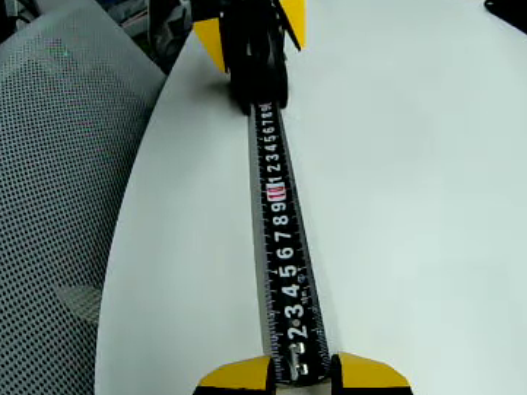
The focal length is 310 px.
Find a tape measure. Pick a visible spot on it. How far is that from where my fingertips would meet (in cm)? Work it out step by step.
Where the fingertips would meet: pixel (313, 343), depth ≈ 12.5 cm
Tape measure: pixel (298, 350), depth ≈ 11.6 cm
Forward = object depth − fingertip depth = 11.6 − 12.5 = -0.9 cm
Right of the fingertips ≈ -0.6 cm
Down from the fingertips ≈ -0.2 cm
Straight-line distance = √(forward² + right² + down²) = √((-0.9)² + (-0.6)² + (-0.2)²) = 1.1 cm
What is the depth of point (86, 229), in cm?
19.5
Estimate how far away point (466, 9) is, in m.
0.401
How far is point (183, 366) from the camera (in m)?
0.128
